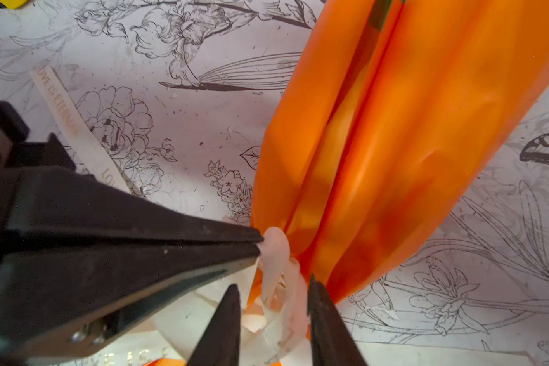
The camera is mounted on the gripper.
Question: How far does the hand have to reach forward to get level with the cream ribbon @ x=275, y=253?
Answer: 2.6 centimeters

